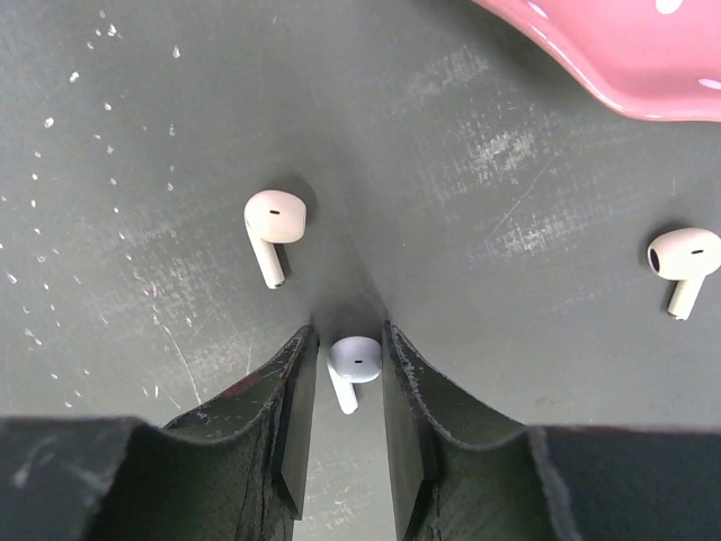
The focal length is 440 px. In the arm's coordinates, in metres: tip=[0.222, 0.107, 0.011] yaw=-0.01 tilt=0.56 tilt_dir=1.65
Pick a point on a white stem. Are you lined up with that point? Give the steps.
White stem: at (687, 290)
Spot straight below the gripper: (349, 334)
Gap right in the image ≈ 0.107 m
Gap up in the image ≈ 0.019 m
Image right, in the arm's axes = (cos(yaw), sin(yaw)) = (cos(-0.01), sin(-0.01)) = (1.000, -0.010)
Image up, in the arm's axes = (-sin(yaw), cos(yaw)) = (0.010, 1.000)
Move = gap right · image right + gap up · image up = 0.107 · (1.000, -0.010) + 0.019 · (0.010, 1.000) = (0.107, 0.018) m
New position = tip + move = (0.222, 0.107) + (0.107, 0.018) = (0.329, 0.125) m
Length of the move = √(0.107² + 0.018²) = 0.109 m
Lined up (within 0.02 m)? 0.109 ≥ 0.02, so no
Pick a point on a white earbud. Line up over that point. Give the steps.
White earbud: at (274, 213)
Spot straight below the gripper: (349, 334)
Gap right in the image ≈ -0.020 m
Gap up in the image ≈ 0.043 m
Image right, in the arm's axes = (cos(yaw), sin(yaw)) = (cos(-0.01), sin(-0.01)) = (1.000, -0.010)
Image up, in the arm's axes = (-sin(yaw), cos(yaw)) = (0.010, 1.000)
Move = gap right · image right + gap up · image up = -0.020 · (1.000, -0.010) + 0.043 · (0.010, 1.000) = (-0.020, 0.043) m
New position = tip + move = (0.222, 0.107) + (-0.020, 0.043) = (0.202, 0.150) m
Length of the move = √((-0.020)² + 0.043²) = 0.047 m
Lined up already (within 0.02 m)? 0.047 ≥ 0.02, so no
